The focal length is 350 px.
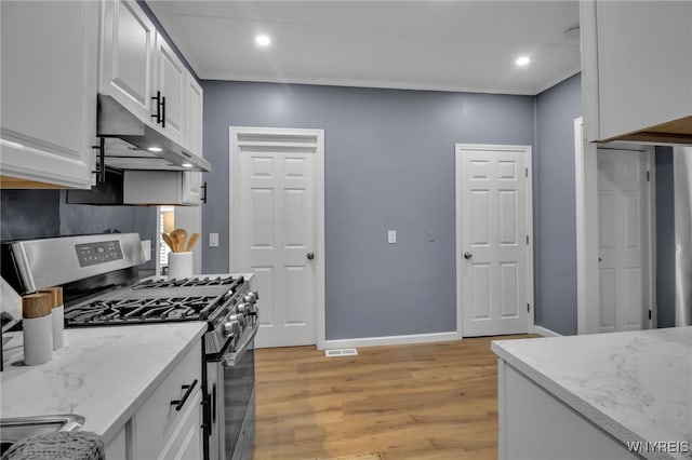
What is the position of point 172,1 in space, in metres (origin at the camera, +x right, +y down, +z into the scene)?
(-1.13, -1.49, 2.26)

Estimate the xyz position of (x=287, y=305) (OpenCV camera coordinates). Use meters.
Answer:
(-0.59, 0.75, 3.44)

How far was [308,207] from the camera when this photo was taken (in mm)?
3465

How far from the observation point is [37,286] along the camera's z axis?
48.4 inches

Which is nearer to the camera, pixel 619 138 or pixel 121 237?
pixel 619 138

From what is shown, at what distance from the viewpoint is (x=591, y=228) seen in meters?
2.53

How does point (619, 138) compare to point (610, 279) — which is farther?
point (610, 279)

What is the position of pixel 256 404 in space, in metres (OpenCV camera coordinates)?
(-0.61, 1.20, 2.38)

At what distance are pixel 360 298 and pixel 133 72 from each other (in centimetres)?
266

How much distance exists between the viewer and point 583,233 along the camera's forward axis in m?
3.13

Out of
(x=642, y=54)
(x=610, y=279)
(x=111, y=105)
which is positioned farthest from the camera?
(x=610, y=279)

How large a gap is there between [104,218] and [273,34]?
1.81 m

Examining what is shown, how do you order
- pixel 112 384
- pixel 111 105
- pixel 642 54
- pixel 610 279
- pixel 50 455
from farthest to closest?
pixel 610 279, pixel 111 105, pixel 112 384, pixel 642 54, pixel 50 455

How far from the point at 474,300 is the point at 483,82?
2273 mm

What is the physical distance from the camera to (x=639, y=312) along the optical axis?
3.08 m

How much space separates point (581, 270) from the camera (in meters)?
3.15

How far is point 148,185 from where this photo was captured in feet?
6.55

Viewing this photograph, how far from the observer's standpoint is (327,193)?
342 cm

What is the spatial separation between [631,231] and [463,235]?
1.44 m

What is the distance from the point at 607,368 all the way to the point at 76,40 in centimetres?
166

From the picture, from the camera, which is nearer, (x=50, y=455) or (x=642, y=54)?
(x=50, y=455)

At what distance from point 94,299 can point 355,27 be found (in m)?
2.42

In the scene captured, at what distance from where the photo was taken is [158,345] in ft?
3.31
